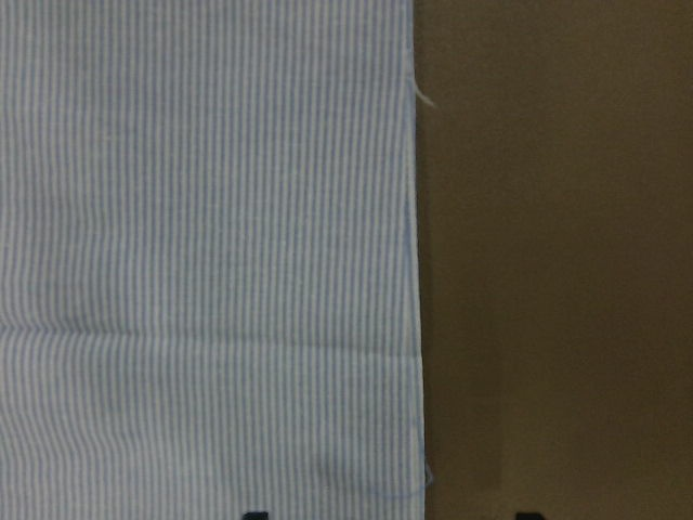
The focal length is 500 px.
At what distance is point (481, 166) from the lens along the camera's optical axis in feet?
0.498

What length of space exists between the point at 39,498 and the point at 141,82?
0.134 meters

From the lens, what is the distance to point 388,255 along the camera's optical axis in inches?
5.99

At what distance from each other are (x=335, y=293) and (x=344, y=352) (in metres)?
0.019

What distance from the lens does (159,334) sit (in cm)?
15.4

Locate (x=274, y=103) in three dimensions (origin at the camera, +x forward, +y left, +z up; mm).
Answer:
(148, 22, 46)

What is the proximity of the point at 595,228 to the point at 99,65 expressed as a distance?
0.515 ft

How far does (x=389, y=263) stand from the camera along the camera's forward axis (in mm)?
152

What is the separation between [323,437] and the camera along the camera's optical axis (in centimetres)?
15.6

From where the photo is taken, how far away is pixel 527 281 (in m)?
0.155

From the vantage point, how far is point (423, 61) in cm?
14.9

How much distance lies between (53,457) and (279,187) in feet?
0.367

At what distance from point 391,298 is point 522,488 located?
75 mm

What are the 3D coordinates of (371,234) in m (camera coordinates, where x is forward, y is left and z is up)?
(0.152, -0.007, 0.007)

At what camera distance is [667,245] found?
6.05 inches

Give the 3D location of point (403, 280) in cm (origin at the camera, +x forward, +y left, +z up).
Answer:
(15.3, -1.7, -0.7)

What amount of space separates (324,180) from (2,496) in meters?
0.143

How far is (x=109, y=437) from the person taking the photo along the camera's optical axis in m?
0.157
